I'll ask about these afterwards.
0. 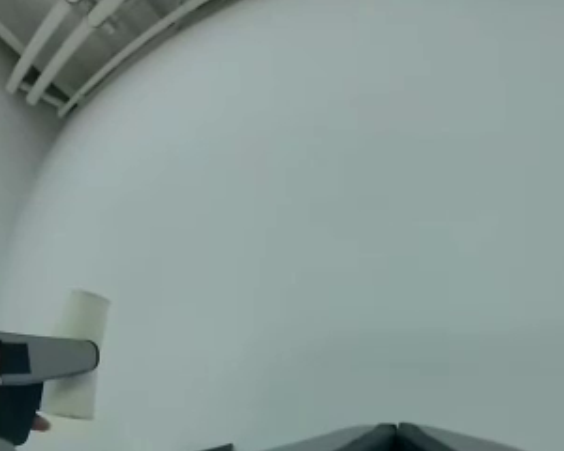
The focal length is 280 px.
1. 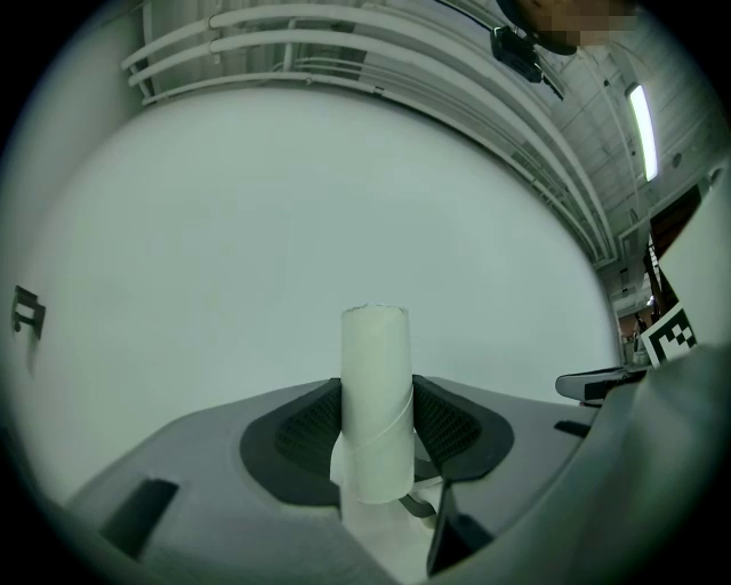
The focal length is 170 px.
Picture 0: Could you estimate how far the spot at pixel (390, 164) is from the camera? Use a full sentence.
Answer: Measured from the camera, the spot at pixel (390, 164) is 29.5 cm away.
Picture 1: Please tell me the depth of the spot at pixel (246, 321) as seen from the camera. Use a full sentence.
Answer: Relative to the camera, the spot at pixel (246, 321) sits at a depth of 20.0 cm.
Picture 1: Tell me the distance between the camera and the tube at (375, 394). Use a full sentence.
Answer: Looking through the camera, the tube at (375, 394) is about 9.4 cm away.
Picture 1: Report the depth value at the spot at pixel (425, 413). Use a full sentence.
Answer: The range from the camera to the spot at pixel (425, 413) is 8.8 cm.
